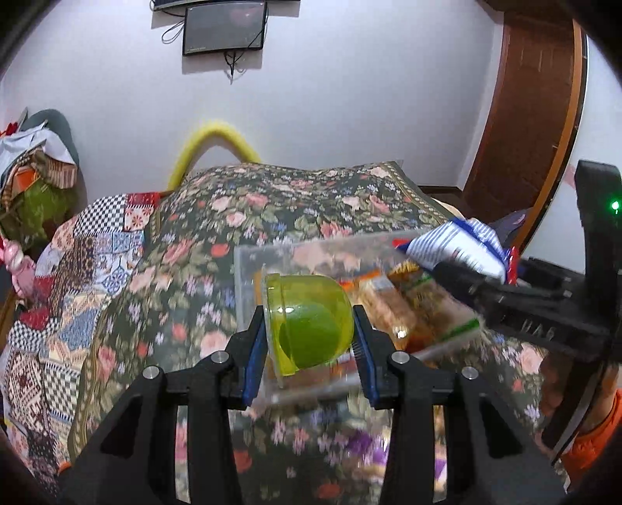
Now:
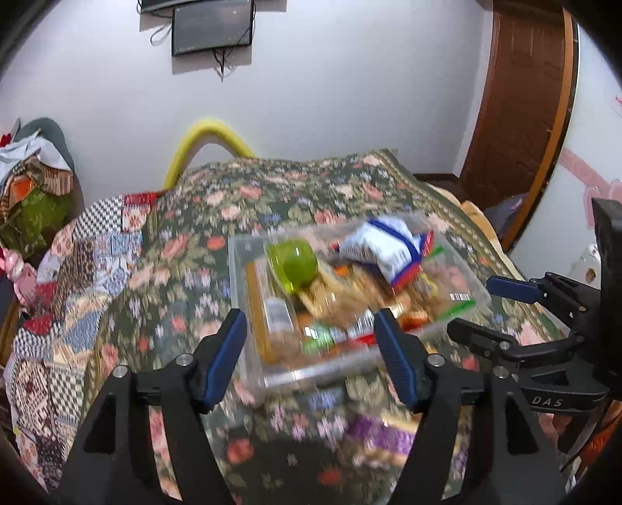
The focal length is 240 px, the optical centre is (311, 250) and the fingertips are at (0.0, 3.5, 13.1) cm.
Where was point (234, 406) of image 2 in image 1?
[234, 418]
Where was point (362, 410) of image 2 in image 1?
[363, 426]
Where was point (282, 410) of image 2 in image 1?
[282, 423]
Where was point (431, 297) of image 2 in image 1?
[435, 316]
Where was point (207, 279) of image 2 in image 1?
[210, 287]
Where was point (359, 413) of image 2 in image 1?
[360, 429]
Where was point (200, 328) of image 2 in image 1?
[201, 337]
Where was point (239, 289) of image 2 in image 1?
[243, 299]
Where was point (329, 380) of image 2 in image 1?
[330, 395]
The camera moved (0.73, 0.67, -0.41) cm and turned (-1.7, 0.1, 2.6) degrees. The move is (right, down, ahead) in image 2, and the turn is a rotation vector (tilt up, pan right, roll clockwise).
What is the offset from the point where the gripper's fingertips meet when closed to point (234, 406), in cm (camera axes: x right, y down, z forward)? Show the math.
Same point in image 1: (234, 418)
Lens distortion: too large to triangulate
Depth ≈ 19.5 cm
Right of the camera ≈ -7.7 cm
Down from the camera ≈ 15.8 cm
From the fingertips = (right, down, depth) − fingertips = (-7.7, 15.8, 19.5) − (0.0, 3.5, 13.1) = (-7.7, 12.3, 6.4) cm
If I closed now, would that point be between the fingertips? no
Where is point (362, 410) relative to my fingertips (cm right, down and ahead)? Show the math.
Same point in image 1: (363, 426)
Lens distortion: too large to triangulate
Depth ≈ 18.7 cm
Right of the camera ≈ 4.8 cm
Down from the camera ≈ 15.1 cm
From the fingertips = (right, down, depth) − fingertips = (4.8, 15.1, 18.7) − (0.0, 3.5, 13.1) = (4.8, 11.6, 5.6) cm
If I closed now, would that point be between the fingertips? no
